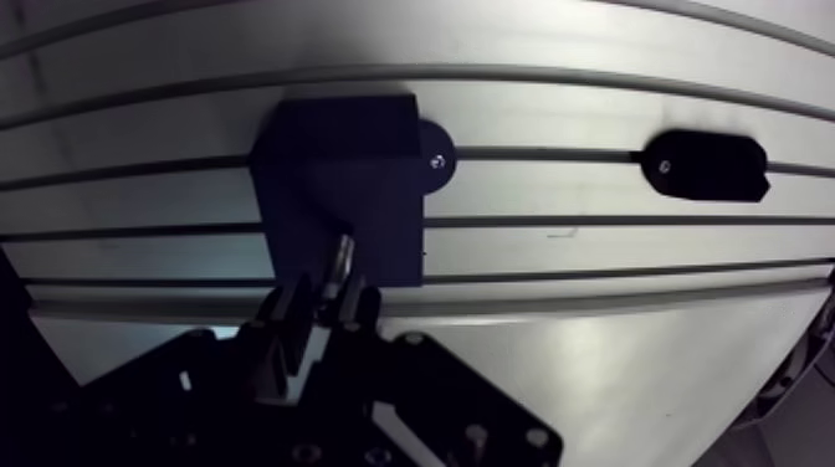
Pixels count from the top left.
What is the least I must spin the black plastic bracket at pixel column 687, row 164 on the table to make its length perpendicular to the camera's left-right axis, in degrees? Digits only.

87

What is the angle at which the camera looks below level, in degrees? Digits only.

52

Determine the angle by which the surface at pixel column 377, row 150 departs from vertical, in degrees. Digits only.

3

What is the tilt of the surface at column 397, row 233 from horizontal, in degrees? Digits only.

2

